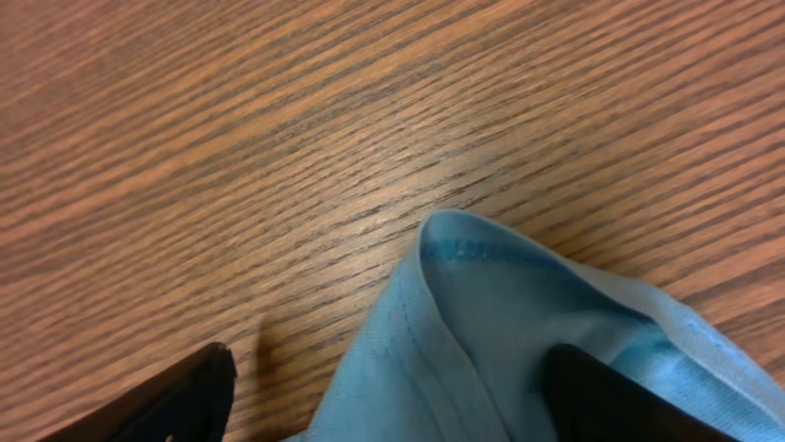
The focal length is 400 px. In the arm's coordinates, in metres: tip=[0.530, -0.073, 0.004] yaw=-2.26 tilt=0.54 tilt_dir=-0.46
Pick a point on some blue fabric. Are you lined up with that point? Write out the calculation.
Blue fabric: pixel (486, 300)
Where the gripper would land: (391, 359)
Error right in the picture ≈ 0.023 m
Error up in the picture ≈ 0.015 m
Picture right, in the arm's axes = (cos(yaw), sin(yaw)) = (cos(-2.26), sin(-2.26)) = (-0.636, -0.772)
Picture up, in the arm's axes = (-sin(yaw), cos(yaw)) = (0.772, -0.636)
Move = error right × picture right + error up × picture up = 0.023 × (-0.636, -0.772) + 0.015 × (0.772, -0.636) = (-0.003, -0.027) m
New position = tip + move = (0.530, -0.073) + (-0.003, -0.027) = (0.527, -0.100) m
Distance to move = √((-0.003)² + (-0.027)²) = 0.027 m
Lined up (within 0.02 m)? 0.027 ≥ 0.02, so no
